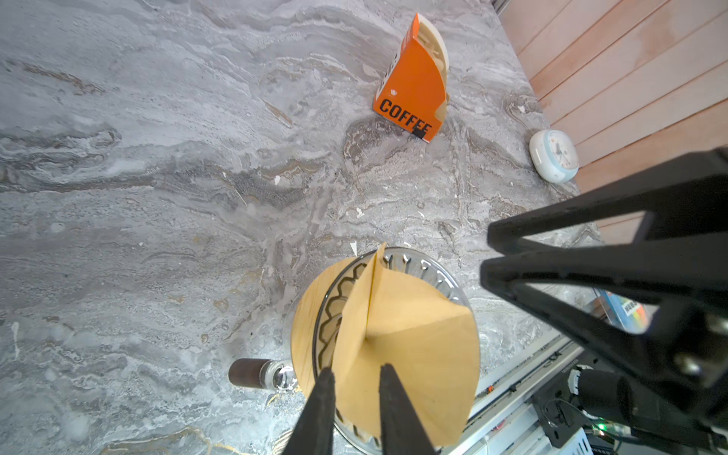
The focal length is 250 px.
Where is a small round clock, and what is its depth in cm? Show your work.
Pixel: (554, 161)
Edges: (545, 129), (563, 183)
Size in pixels = sqrt((563 - 545)^2 + (183 - 129)^2) = 57 px
True size: about 10.6 cm
Depth = focal length * true size / size in pixels = 250 * 10.6 / 57 = 46.5 cm
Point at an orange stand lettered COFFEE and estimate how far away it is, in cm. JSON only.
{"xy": [413, 90], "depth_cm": 36.5}
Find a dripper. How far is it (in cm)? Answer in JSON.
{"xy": [429, 271], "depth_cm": 17.5}
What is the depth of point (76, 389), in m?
0.227
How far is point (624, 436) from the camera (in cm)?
40.1
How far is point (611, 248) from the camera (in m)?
0.092
